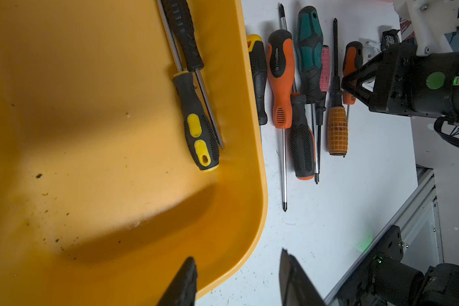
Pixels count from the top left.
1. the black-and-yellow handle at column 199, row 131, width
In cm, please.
2.1
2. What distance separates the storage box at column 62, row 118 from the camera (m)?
0.154
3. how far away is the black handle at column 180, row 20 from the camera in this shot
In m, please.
0.180
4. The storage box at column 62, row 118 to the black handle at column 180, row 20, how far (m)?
0.112
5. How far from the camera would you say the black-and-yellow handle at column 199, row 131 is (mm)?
187
